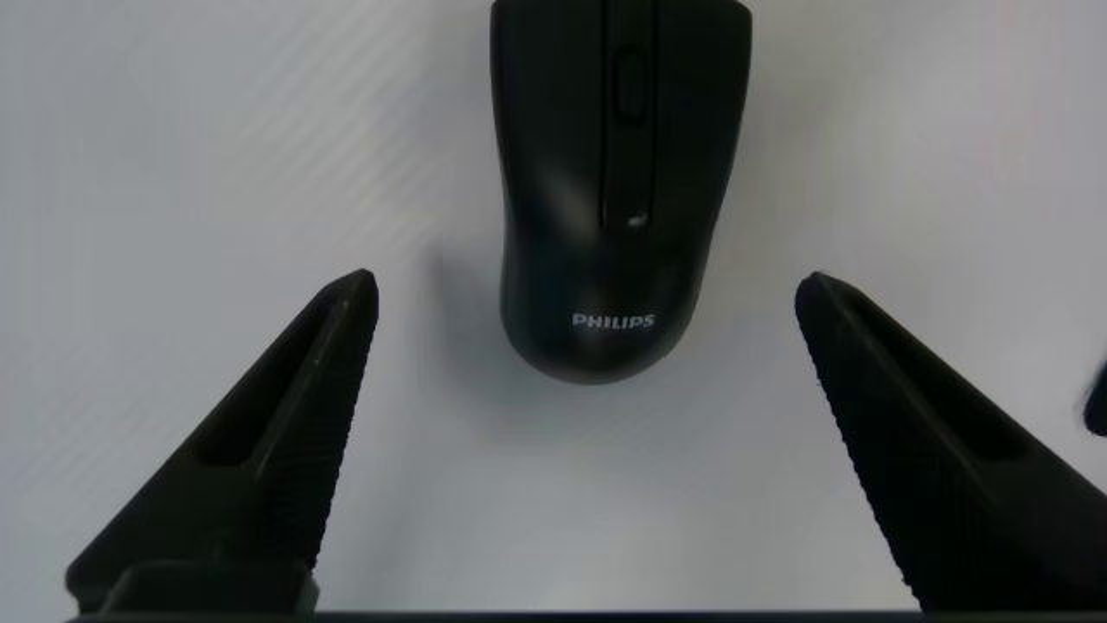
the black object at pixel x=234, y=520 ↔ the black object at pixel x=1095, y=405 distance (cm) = 28.2
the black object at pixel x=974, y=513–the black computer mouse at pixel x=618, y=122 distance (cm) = 9.3
